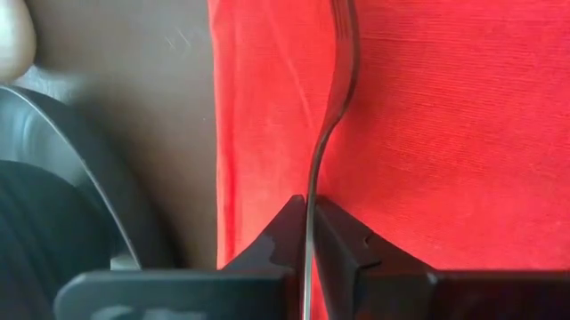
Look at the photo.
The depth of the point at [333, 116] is 10.2cm.
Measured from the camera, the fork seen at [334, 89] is 9.9cm away.
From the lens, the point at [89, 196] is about 19.8cm away.
